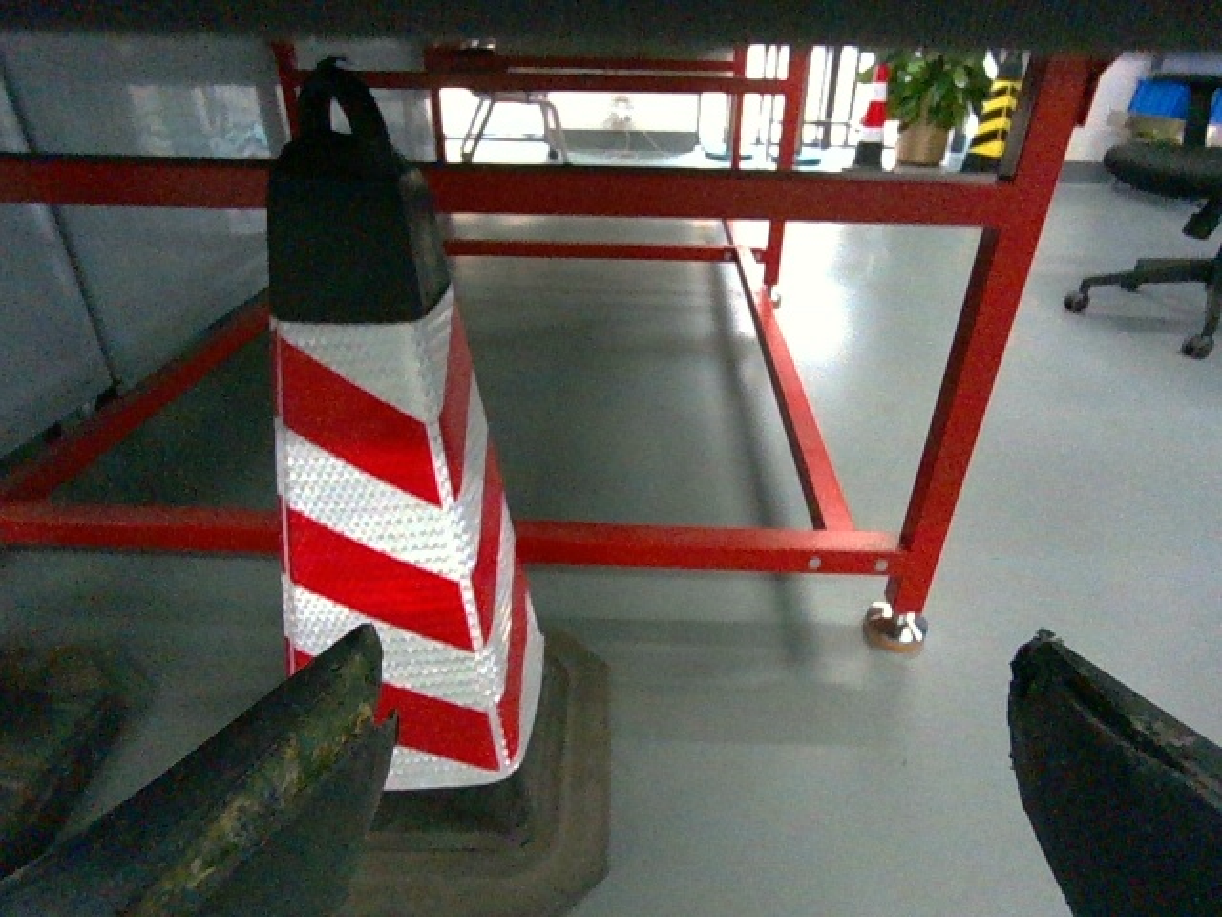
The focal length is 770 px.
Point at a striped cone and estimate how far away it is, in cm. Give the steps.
Location: (396, 530)
Edges: (288, 146), (449, 785)
Size in pixels = sqrt((449 - 288)^2 + (785 - 146)^2) = 659 px
Actual size: about 52.9 cm
Distance = focal length * actual size / size in pixels = 770 * 52.9 / 659 = 61.8 cm
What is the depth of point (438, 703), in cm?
64.6
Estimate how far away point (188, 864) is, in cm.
6.3
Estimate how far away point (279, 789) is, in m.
0.072
